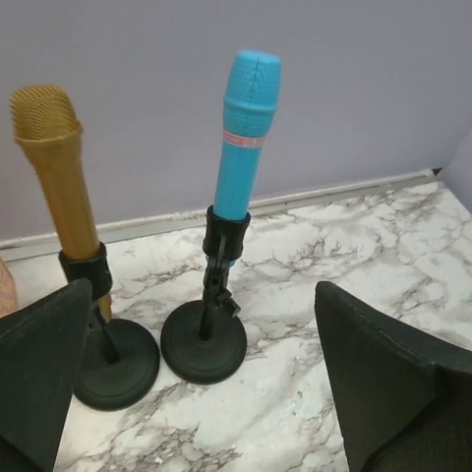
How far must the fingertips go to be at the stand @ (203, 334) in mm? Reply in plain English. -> Something like 345 millimetres.
